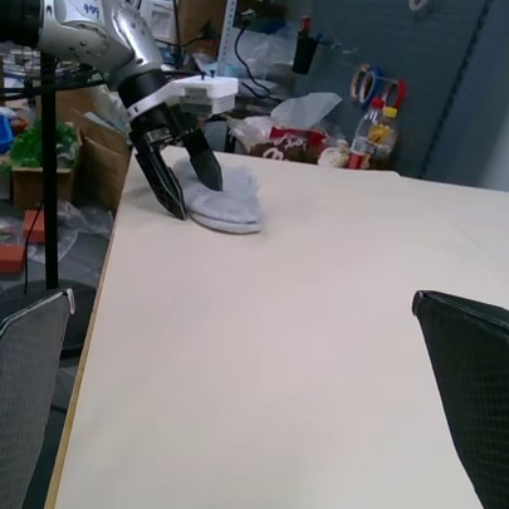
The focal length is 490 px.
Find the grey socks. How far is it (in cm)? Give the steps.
Location: (224, 201)
Opposite edges: (184, 193), (259, 200)
Apparent span = √((259 − 184)² + (200 − 193)²) = 75 px
Physical span ≈ 7.8 cm
Distance from the camera = focal length × physical span / apparent span = 490 × 7.8 / 75 = 51.0 cm
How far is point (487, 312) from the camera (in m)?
0.08
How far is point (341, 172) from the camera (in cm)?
72.2
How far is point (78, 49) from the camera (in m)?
0.42
